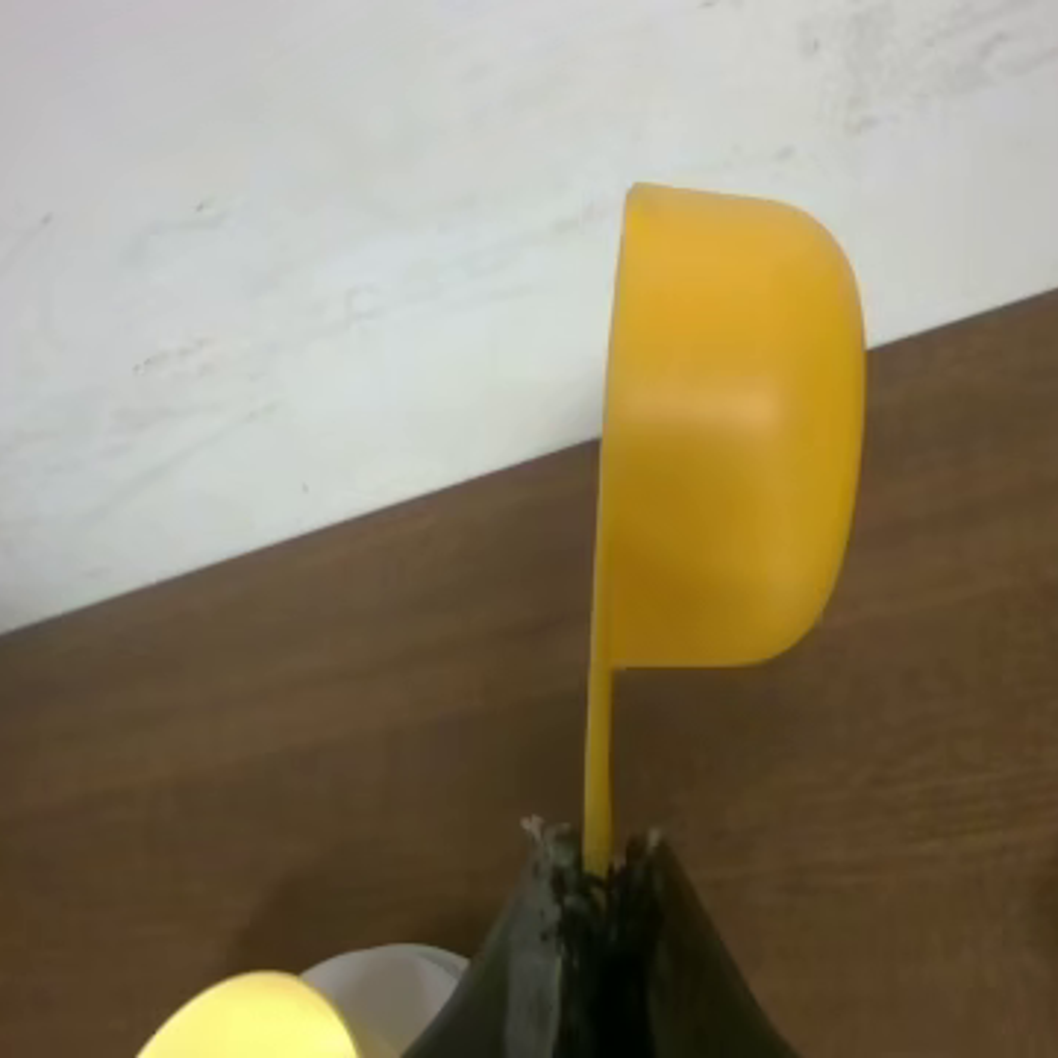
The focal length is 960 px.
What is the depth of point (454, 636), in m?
0.486
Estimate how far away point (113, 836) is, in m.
0.522
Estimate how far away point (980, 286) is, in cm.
43.5
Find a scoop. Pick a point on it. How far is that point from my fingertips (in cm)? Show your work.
Where the fingertips would meet: pixel (616, 878), depth ≈ 9.5 cm
Scoop: pixel (739, 348), depth ≈ 10.2 cm
Ahead = object depth - fingertip depth = 10.2 - 9.5 = 0.7 cm
Right of the fingertips ≈ 1.3 cm
Down from the fingertips ≈ -5.4 cm
Total distance = √(ahead² + right² + down²) = √(0.7² + 1.3² + (-5.4)²) = 5.6 cm
